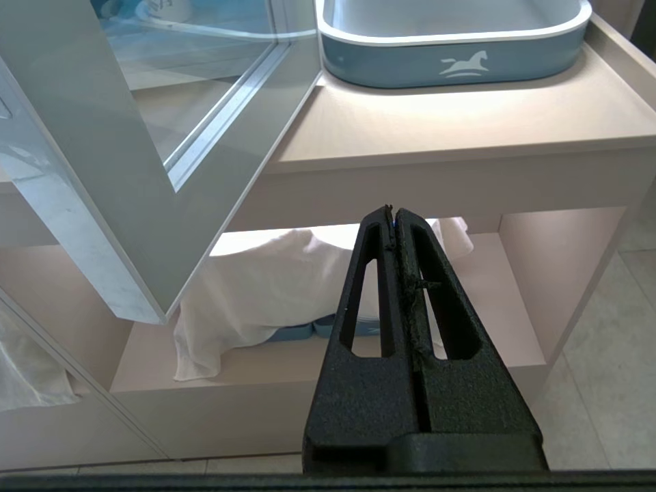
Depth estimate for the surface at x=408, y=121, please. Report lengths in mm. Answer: 480 mm
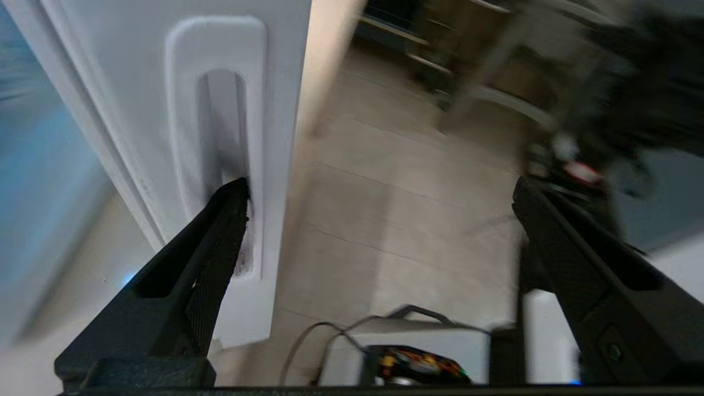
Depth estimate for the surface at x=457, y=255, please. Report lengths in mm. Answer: 1597 mm
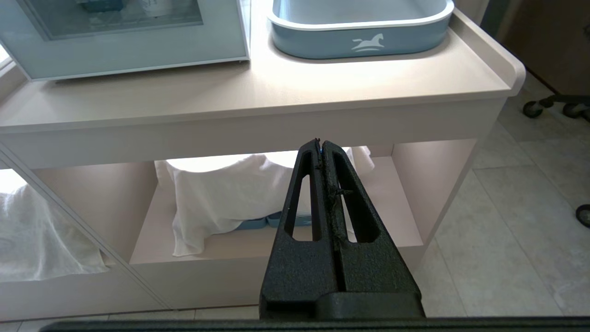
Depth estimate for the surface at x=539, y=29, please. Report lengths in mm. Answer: 1906 mm
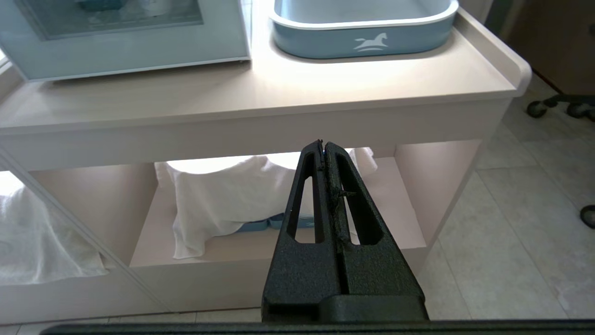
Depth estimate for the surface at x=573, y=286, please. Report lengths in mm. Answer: 1123 mm
